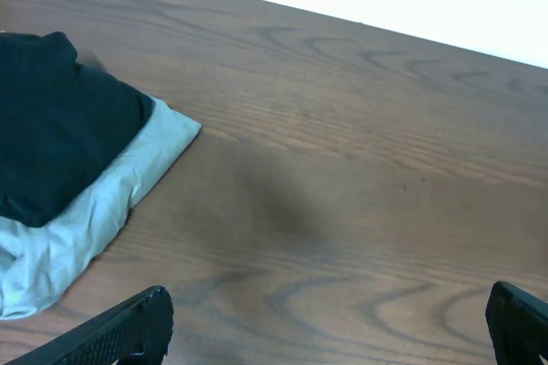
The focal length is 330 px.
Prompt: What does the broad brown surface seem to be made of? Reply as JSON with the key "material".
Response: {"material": "wood"}

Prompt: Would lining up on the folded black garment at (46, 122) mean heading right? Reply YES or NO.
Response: NO

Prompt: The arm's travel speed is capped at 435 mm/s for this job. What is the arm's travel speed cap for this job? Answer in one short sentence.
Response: The travel speed cap is 435 mm/s.

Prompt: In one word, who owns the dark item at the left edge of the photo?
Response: Unknown

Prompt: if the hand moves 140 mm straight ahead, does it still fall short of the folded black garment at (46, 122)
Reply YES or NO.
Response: YES

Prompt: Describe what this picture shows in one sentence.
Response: A dark cloth item lies on top of a light blue one at the left of a brown wood-grain surface, with two black gripper fingers at the bottom corners.

